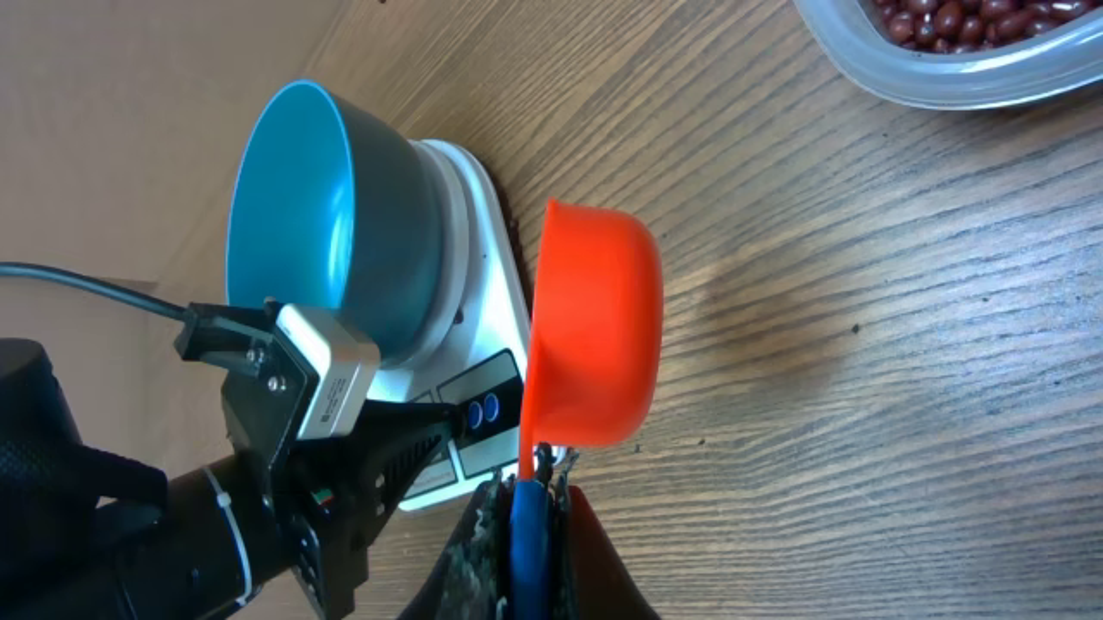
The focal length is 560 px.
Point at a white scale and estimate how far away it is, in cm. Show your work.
Pixel: (466, 367)
Opposite edges: (434, 503), (470, 154)
Size in the image = √((470 − 434)² + (503 − 154)²) = 351 px
True size ≈ 21.0 cm
Depth = focal length × true size / size in the image = 560 × 21.0 / 351 = 33.5 cm
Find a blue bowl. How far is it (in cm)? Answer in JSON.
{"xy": [335, 214], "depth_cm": 37.3}
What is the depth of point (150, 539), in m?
0.202
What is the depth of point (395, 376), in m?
0.357
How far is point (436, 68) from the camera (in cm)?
39.4
